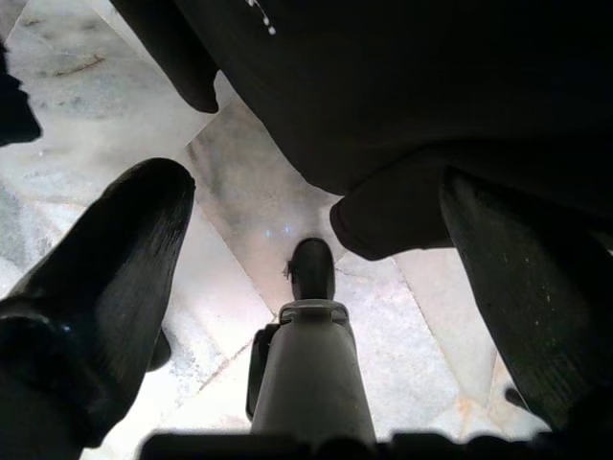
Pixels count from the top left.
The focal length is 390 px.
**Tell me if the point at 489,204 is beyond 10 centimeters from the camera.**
no

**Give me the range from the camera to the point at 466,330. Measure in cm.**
64.6 centimeters

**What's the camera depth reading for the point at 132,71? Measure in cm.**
60.7 centimeters

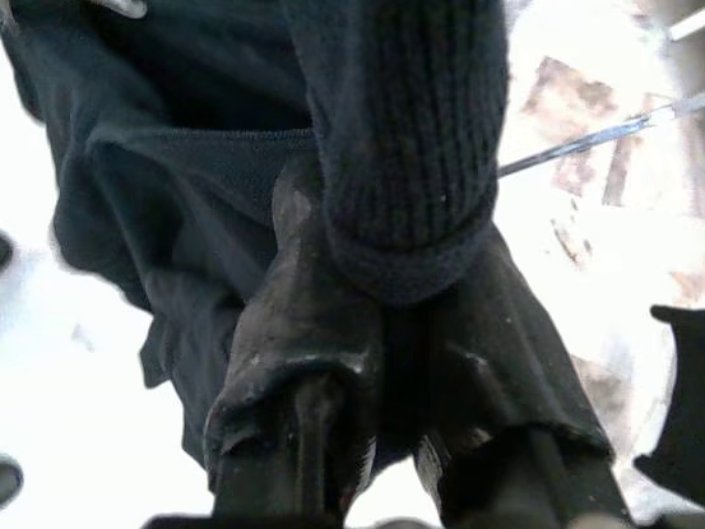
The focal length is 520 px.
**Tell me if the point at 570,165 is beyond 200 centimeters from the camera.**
no

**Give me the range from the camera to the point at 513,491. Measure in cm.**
7.3 centimeters

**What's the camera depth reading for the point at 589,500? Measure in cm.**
6.9 centimeters

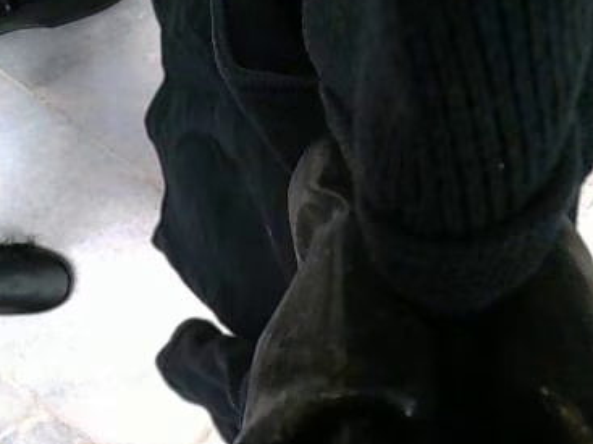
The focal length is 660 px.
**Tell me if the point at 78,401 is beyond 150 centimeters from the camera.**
no

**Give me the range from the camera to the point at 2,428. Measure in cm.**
65.2 centimeters

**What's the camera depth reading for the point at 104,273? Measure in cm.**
65.1 centimeters

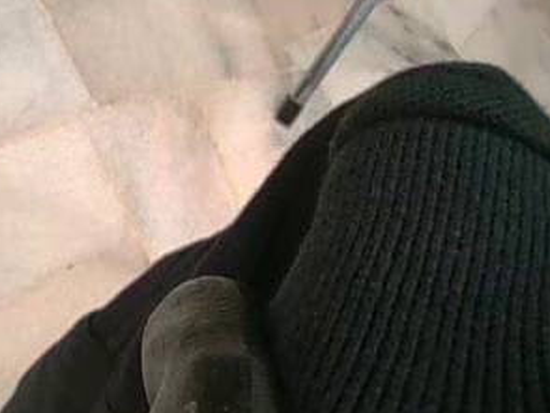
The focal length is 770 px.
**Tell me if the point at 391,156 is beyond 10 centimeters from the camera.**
no

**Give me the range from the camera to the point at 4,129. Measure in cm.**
73.3 centimeters

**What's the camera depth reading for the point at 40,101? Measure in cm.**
76.7 centimeters

